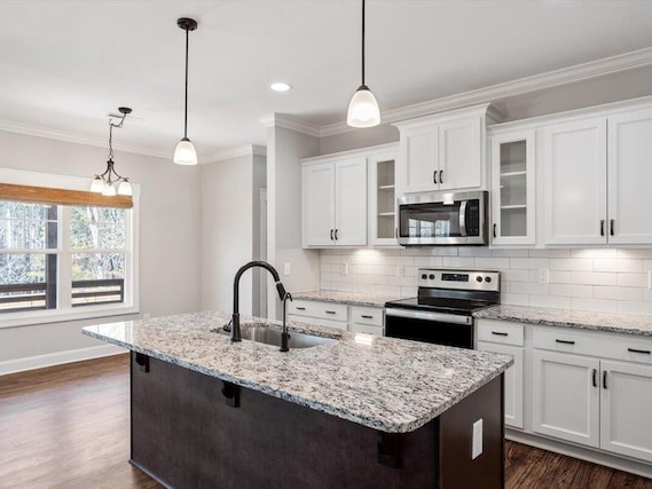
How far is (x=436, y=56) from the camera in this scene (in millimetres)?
3058

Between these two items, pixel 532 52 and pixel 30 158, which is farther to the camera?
pixel 30 158

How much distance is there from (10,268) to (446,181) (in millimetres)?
4585

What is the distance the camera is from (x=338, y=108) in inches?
165

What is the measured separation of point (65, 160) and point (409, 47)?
4.19 m

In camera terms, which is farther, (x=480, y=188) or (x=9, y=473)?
(x=480, y=188)

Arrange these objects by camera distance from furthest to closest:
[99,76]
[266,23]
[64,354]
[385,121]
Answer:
[64,354] → [385,121] → [99,76] → [266,23]

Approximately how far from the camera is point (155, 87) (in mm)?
3646

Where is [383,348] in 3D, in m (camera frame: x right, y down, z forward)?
(0.26, 0.48, 2.09)

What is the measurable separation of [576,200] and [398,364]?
79.3 inches

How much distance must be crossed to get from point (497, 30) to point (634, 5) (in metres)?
0.68

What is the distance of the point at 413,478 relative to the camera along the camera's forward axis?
1.53m

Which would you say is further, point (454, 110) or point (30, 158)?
point (30, 158)

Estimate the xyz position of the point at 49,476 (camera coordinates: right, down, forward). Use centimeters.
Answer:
(-164, 138, 269)

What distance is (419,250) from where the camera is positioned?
13.5 ft

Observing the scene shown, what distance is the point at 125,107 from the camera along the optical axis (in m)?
4.16

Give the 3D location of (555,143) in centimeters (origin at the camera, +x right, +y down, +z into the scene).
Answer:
(158, -70, 312)

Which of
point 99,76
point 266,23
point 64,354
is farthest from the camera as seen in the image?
point 64,354

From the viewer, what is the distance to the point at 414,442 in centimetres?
153

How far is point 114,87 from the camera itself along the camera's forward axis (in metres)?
3.64

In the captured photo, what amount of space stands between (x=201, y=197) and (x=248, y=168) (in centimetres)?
108

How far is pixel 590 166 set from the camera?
2982 millimetres

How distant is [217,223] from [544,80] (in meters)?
4.39
